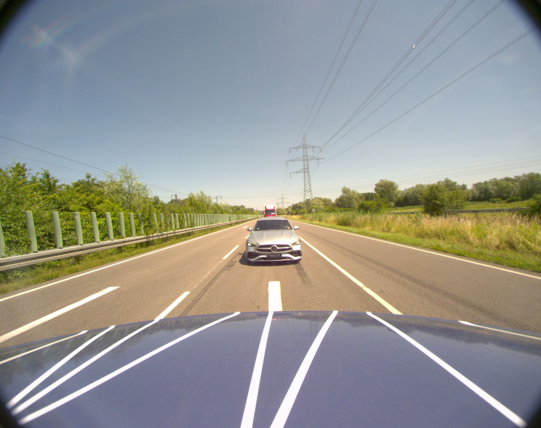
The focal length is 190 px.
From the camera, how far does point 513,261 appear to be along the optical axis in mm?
5312

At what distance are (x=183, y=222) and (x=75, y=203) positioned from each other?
601 cm

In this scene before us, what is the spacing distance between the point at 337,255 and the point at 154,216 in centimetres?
1065

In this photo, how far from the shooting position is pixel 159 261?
299 inches

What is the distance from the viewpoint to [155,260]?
25.8 ft

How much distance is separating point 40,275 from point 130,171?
9.66 meters

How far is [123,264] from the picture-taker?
7.31 metres

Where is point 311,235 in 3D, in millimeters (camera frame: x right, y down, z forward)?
(2985, 1456, 14105)

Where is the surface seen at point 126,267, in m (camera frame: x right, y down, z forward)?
(-5.17, 1.83, 6.78)

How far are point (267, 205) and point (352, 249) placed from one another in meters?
31.2

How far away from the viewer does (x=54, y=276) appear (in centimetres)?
564

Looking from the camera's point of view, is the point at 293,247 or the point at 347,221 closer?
the point at 293,247

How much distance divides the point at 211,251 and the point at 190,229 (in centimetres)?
729

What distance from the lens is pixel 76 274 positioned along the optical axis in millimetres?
6013

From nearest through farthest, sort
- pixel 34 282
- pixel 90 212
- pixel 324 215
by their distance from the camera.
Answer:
pixel 34 282 < pixel 90 212 < pixel 324 215

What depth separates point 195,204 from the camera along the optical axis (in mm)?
24273

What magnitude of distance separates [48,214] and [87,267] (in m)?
2.72

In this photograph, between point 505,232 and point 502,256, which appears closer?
point 502,256

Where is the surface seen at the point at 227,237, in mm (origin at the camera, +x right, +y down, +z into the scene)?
(-3503, 1679, 15138)

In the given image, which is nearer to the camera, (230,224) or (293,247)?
(293,247)

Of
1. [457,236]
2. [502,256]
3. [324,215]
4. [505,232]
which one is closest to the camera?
[502,256]

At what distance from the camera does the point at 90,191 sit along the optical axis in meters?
11.2

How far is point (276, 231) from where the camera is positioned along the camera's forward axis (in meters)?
8.27
